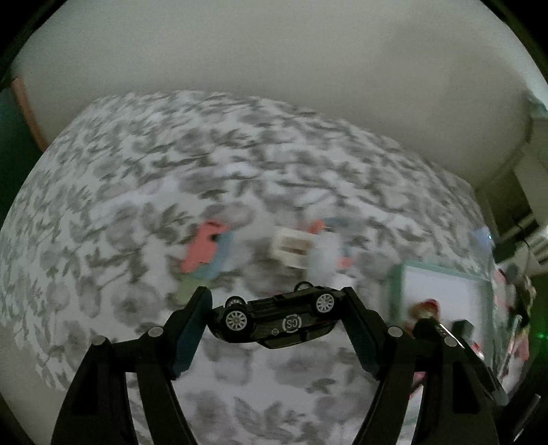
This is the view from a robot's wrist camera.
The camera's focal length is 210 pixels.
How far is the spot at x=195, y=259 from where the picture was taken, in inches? 8.8
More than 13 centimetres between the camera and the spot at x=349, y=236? Yes.
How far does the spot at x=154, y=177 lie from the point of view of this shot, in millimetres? 288
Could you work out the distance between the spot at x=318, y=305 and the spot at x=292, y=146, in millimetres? 317
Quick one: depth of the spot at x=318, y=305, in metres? 0.098
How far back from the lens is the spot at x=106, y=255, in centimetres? 22.2
